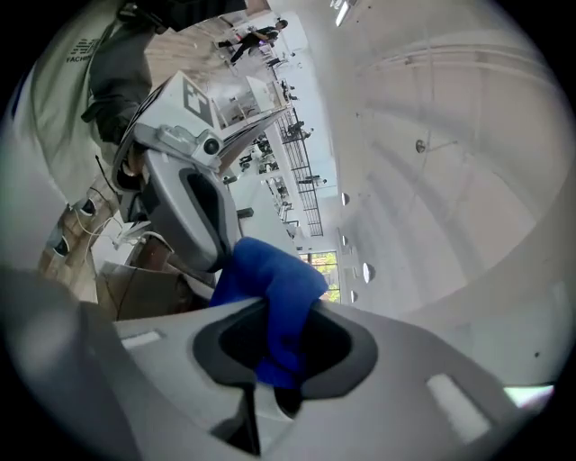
Give the pixel coordinates of a bunched blue cloth.
(x=271, y=289)
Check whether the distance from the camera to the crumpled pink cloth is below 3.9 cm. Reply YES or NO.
I can't see the crumpled pink cloth here.
